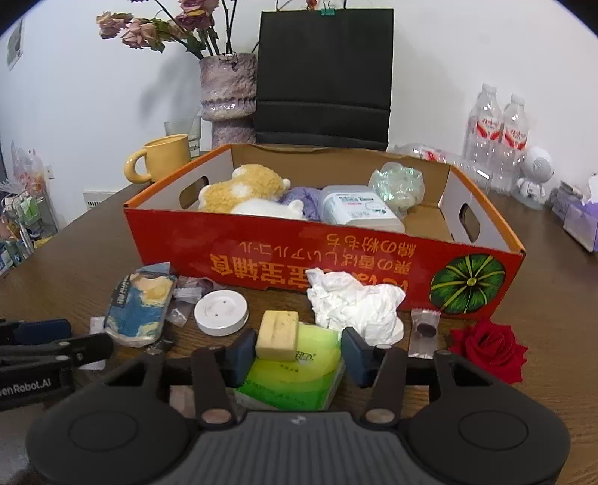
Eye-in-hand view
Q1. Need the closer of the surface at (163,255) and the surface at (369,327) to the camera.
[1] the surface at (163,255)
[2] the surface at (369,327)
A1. [2]

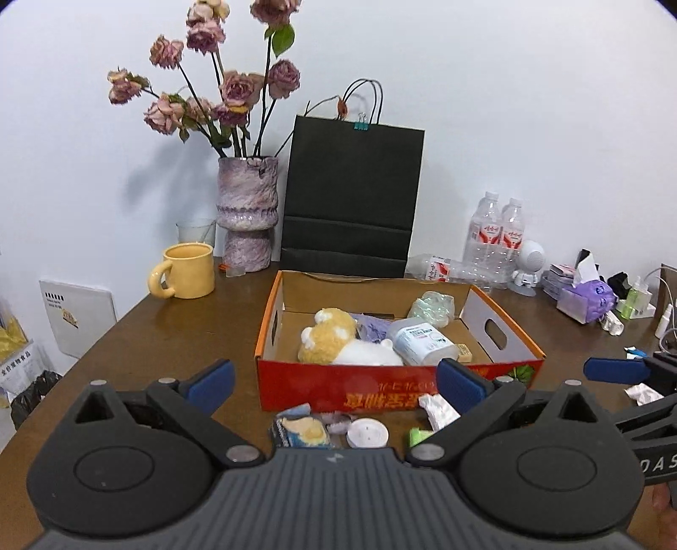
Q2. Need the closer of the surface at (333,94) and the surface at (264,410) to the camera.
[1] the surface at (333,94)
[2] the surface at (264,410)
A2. [2]

